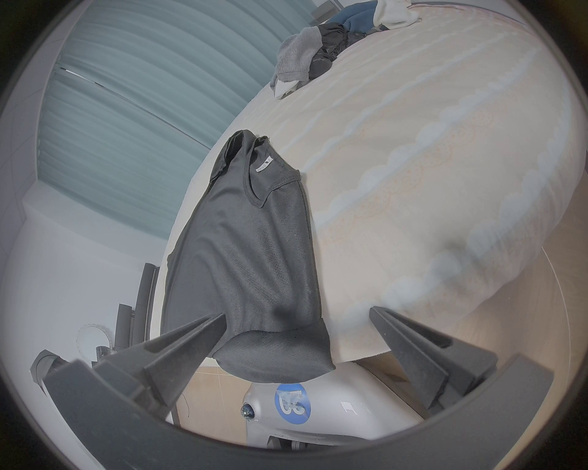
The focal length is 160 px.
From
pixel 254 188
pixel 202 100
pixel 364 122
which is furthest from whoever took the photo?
pixel 202 100

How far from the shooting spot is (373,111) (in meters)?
0.129

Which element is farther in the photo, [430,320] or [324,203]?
[324,203]

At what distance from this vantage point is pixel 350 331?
9.1 cm

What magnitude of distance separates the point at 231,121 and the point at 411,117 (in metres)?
1.619

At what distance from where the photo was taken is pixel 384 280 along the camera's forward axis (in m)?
0.085

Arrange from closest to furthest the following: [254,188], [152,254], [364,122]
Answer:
[364,122] → [254,188] → [152,254]

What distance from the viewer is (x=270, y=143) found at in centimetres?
26.6

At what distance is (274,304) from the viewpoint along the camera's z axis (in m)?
0.127

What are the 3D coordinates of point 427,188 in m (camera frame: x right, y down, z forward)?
(0.084, -0.030, 0.079)

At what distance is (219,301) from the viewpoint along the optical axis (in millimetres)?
188

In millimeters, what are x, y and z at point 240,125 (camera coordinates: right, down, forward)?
(-237, -495, 606)

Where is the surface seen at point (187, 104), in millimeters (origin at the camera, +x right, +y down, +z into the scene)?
(-935, -1152, 980)

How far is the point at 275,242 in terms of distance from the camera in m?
0.151

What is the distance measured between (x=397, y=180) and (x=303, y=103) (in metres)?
0.273

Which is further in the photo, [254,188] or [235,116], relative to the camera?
[235,116]

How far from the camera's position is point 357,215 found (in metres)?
0.108

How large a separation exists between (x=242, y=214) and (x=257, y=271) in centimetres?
9.9

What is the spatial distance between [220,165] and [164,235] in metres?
2.557

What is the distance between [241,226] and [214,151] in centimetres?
96.2

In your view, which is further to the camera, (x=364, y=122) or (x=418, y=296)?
(x=364, y=122)

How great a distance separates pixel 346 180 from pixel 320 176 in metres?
0.032

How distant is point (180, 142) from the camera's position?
1.223m
